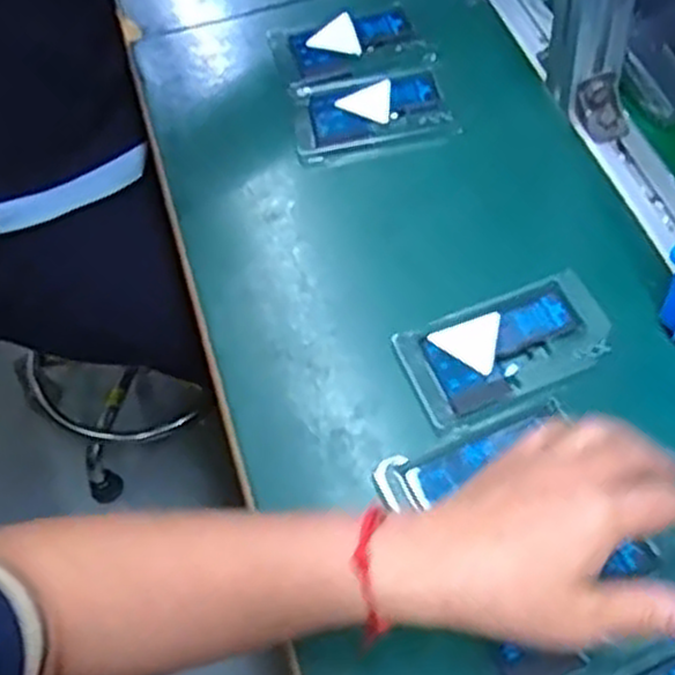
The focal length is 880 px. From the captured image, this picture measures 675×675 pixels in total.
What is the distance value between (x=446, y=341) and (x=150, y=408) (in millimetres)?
927

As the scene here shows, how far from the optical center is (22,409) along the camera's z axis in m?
1.367

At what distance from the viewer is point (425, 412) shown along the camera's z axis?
20.53 inches

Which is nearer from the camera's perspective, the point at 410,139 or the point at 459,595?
the point at 459,595

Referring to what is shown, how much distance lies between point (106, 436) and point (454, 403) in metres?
0.881

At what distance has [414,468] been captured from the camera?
0.500 meters

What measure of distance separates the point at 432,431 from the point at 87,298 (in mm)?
490

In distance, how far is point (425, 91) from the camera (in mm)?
665

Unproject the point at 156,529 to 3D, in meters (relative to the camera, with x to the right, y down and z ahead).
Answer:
(-0.082, 0.088, 0.410)

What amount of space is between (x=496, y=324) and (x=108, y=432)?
87.6 centimetres

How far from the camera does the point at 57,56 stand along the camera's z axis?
77.9 centimetres

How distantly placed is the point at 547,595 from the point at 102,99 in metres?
0.623

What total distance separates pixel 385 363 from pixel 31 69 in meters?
0.444

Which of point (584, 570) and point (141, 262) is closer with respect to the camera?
point (584, 570)

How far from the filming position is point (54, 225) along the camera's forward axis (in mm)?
830

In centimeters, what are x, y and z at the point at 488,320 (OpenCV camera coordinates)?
(9.5, -1.1, 54.9)

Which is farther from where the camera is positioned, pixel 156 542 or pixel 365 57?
pixel 365 57

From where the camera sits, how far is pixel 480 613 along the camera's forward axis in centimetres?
36.5

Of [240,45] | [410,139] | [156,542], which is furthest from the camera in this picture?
[240,45]

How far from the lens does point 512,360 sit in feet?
1.742

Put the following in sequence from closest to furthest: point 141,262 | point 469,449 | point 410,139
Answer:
point 469,449 < point 410,139 < point 141,262

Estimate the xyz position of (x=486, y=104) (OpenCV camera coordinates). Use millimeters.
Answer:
(113, -177, 662)

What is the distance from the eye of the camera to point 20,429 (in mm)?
1377
